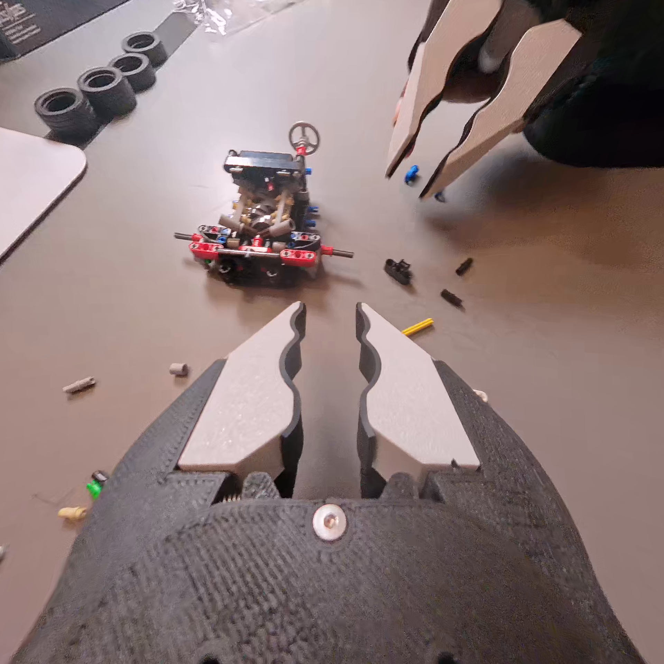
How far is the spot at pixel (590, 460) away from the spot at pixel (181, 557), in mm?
About 218 mm

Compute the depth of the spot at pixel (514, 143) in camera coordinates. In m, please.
About 0.270 m

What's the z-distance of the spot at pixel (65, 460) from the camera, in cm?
About 16.4 cm

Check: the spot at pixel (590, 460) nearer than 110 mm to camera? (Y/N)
N

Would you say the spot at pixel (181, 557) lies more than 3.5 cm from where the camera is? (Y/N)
Y

